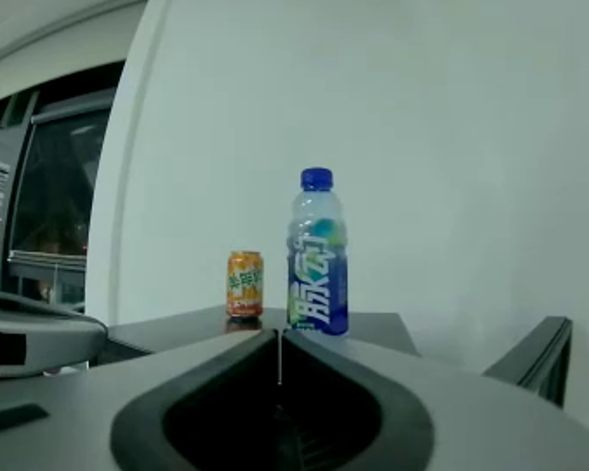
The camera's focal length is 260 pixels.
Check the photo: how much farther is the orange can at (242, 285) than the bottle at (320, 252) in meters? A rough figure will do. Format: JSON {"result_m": 0.15}
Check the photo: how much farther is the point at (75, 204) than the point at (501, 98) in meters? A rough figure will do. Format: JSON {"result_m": 0.54}
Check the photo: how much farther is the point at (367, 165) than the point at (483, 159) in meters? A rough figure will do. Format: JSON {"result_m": 0.15}
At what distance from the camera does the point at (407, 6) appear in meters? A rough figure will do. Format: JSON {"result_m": 0.70}
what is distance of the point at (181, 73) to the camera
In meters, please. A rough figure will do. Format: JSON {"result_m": 0.73}
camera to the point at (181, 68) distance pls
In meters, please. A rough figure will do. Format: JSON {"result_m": 0.73}
